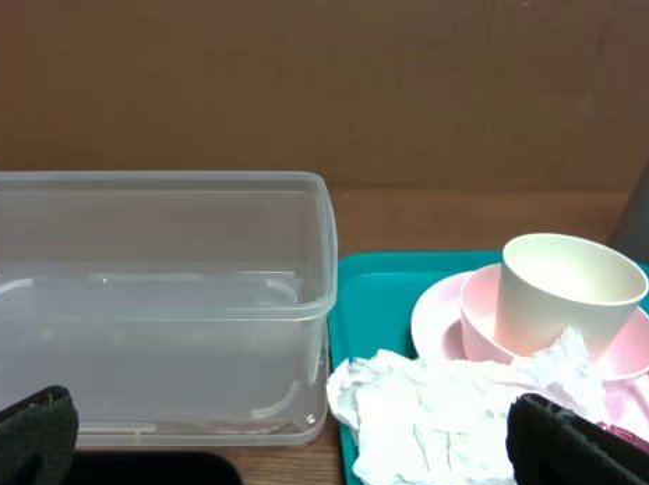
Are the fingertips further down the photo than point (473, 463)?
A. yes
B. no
B.
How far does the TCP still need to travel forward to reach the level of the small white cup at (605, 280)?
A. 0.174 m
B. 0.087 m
A.
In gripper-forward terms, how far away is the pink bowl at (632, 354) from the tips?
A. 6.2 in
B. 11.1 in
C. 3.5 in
A.
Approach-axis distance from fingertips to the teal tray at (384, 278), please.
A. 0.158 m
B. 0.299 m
B.
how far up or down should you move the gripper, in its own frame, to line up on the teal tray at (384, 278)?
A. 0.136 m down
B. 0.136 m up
A.
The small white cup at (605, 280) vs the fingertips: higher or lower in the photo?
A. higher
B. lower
A.
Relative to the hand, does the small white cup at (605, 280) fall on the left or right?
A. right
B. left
A.
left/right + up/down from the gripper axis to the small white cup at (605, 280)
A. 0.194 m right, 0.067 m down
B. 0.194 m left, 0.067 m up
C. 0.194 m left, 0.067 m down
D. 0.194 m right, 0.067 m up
A.
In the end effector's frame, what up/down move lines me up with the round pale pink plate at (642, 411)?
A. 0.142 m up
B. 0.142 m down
B.
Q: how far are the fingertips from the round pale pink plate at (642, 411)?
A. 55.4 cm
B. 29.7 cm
B.
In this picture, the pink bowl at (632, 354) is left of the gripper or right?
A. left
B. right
B.
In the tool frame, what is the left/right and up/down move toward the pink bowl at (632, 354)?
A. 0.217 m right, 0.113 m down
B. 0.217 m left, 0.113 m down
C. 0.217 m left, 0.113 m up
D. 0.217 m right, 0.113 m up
A.
